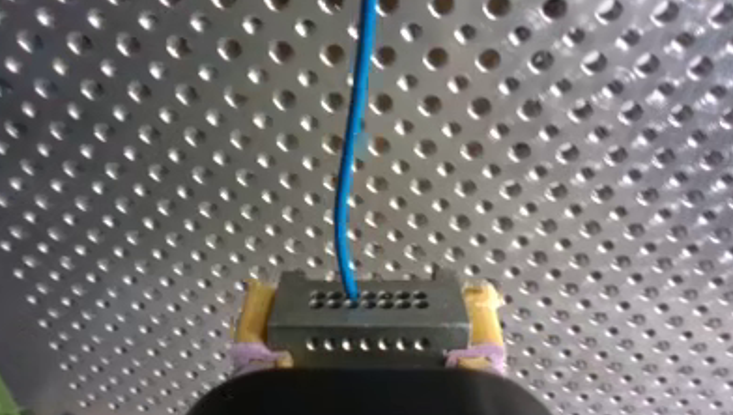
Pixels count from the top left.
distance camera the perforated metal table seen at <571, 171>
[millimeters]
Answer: 244
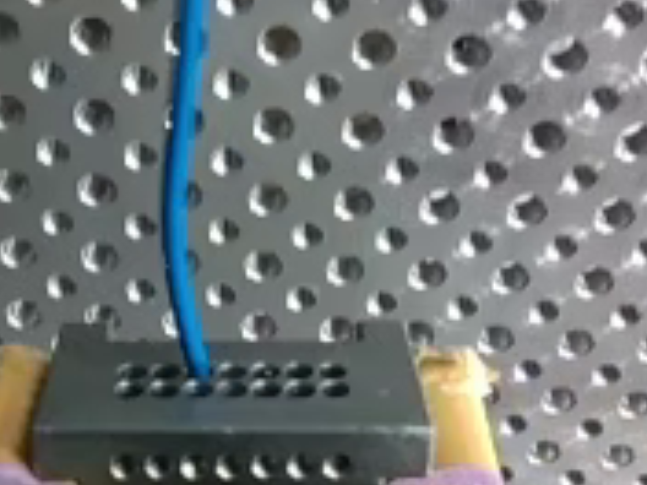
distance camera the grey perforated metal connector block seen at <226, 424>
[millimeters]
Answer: 108
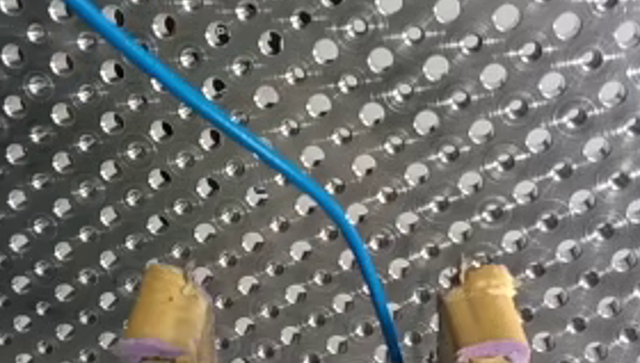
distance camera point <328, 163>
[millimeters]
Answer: 259
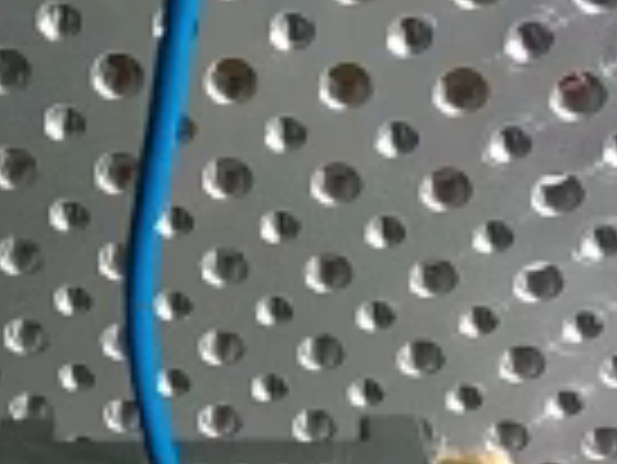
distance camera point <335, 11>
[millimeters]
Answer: 230
